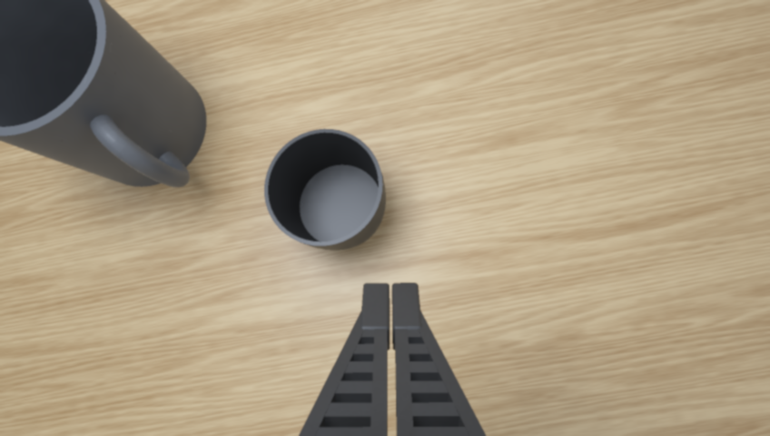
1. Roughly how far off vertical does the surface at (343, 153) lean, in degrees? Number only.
5
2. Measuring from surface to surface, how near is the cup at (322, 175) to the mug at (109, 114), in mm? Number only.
47
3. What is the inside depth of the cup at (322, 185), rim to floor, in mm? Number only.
44
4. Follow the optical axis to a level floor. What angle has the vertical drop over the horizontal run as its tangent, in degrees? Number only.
78
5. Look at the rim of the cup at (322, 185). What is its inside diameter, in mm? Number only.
56
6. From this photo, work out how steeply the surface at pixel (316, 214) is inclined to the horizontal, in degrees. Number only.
0
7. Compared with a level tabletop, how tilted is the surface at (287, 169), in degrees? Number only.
87
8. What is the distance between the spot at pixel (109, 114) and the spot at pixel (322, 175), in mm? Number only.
112
